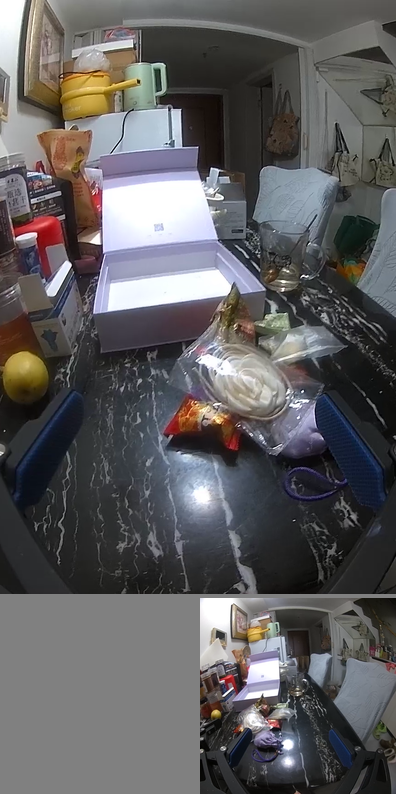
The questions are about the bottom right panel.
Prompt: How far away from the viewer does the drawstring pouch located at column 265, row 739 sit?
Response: 8.2 inches

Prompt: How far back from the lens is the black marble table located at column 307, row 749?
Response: 8.4 inches

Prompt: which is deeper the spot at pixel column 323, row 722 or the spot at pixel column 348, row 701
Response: the spot at pixel column 348, row 701

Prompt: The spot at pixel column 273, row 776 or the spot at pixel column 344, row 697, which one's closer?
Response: the spot at pixel column 273, row 776

